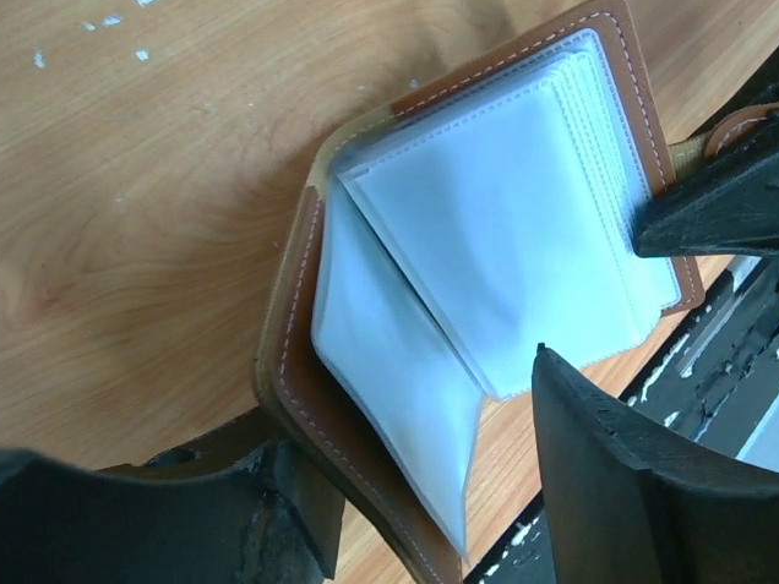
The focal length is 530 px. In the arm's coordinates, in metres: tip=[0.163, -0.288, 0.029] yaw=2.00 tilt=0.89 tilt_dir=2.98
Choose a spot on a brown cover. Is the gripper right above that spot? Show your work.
Brown cover: pixel (300, 394)
Going straight down, the gripper lands at: (448, 357)
Gap right in the picture ≈ -0.055 m
Gap up in the picture ≈ 0.013 m (as if seen from straight overhead; perspective puts the point's pixel below the landing spot)
Picture right, in the arm's axes = (cos(yaw), sin(yaw)) = (cos(2.00), sin(2.00)) = (-0.416, 0.909)
Picture up, in the arm's axes = (-sin(yaw), cos(yaw)) = (-0.909, -0.416)
Move = gap right × picture right + gap up × picture up = -0.055 × (-0.416, 0.909) + 0.013 × (-0.909, -0.416) = (0.011, -0.055) m
New position = tip + move = (0.163, -0.288) + (0.011, -0.055) = (0.174, -0.343) m
Length of the move = √(0.011² + (-0.055)²) = 0.056 m
Lined up (within 0.02 m)? 0.056 ≥ 0.02, so no
